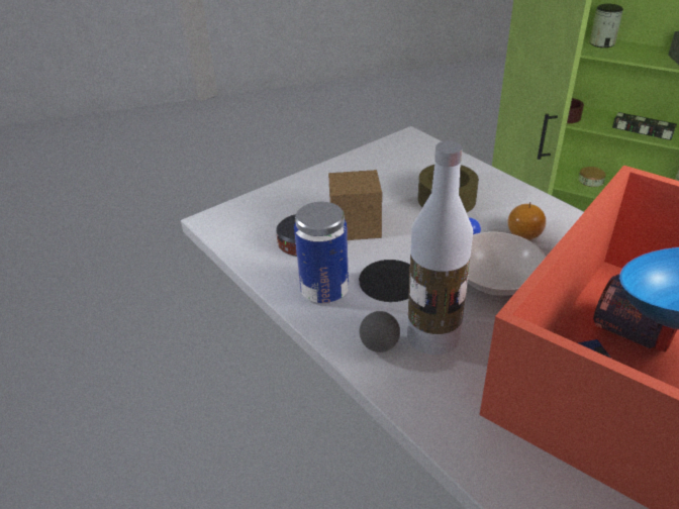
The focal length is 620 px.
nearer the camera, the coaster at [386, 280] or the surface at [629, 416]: surface at [629, 416]
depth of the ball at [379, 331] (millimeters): 833
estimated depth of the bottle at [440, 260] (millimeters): 759
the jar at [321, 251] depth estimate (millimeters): 885
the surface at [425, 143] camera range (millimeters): 1342
